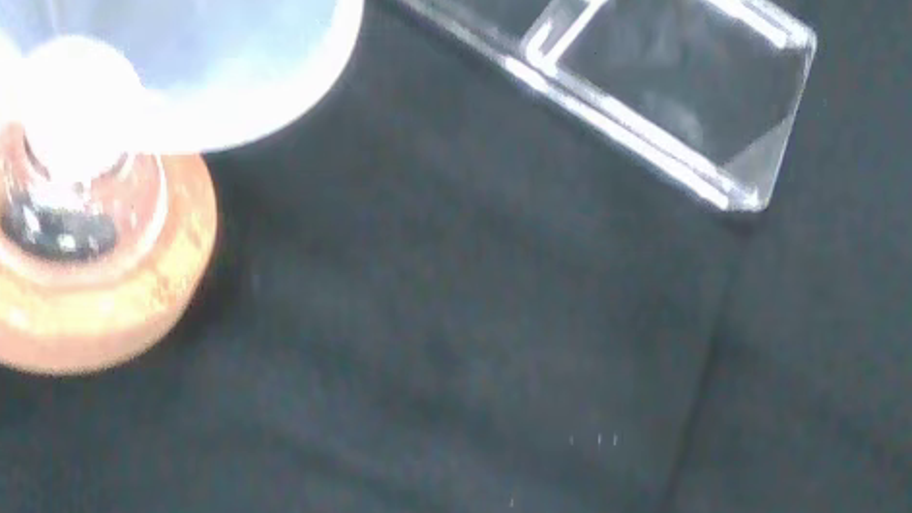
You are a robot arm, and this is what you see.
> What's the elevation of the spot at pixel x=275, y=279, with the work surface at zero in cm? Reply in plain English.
It's 0.0 cm up.
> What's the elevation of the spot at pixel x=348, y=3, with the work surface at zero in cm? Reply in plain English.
It's 15.4 cm up.
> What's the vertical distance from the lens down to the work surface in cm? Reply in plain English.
It's 33.4 cm up.
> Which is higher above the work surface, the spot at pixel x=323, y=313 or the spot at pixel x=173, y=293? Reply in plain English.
The spot at pixel x=173, y=293 is higher.
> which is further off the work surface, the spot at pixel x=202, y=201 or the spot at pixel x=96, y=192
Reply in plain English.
The spot at pixel x=96, y=192 is higher.
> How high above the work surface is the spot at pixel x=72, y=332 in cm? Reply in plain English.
Its height is 2.6 cm.
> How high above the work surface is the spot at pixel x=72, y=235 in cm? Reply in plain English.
It's 3.6 cm up.
